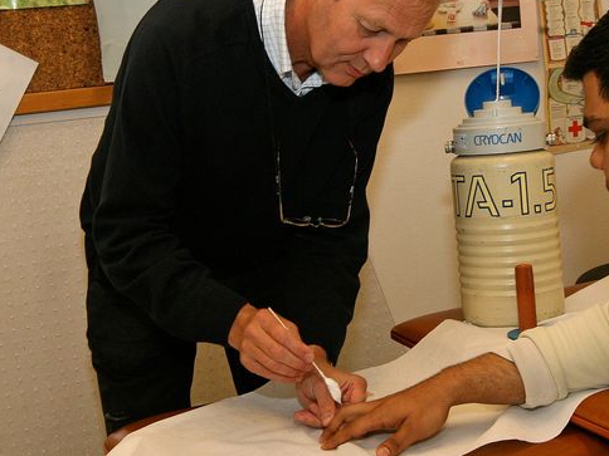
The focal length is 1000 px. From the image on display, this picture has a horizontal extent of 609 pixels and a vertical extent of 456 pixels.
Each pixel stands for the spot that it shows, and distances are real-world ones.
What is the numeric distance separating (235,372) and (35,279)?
21.7 inches

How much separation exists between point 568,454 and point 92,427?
129 centimetres

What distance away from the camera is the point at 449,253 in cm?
255

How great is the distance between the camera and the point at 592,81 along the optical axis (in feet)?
3.62

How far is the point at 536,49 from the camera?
2.57 metres

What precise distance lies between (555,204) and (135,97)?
770 millimetres

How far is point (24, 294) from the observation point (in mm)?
2175

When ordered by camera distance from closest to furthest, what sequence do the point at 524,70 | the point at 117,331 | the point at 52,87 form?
the point at 117,331
the point at 52,87
the point at 524,70

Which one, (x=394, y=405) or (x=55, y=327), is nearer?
(x=394, y=405)

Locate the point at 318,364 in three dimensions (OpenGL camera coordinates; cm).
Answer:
(2, -20, -150)

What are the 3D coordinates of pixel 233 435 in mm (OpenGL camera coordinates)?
(-100, -293, -1427)

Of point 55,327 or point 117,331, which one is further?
point 55,327

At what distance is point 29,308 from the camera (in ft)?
7.16

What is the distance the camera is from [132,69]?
4.99 feet

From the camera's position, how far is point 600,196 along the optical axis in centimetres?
270

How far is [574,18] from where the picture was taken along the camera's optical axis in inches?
102

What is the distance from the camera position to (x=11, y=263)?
2.16 m

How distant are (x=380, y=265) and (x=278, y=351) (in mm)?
1129

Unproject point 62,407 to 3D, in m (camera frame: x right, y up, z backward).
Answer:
(-0.53, -0.39, -2.23)

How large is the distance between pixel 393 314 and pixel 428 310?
100mm

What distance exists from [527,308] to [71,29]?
1136mm

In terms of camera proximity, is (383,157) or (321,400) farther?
(383,157)

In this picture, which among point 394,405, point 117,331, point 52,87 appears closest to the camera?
point 394,405
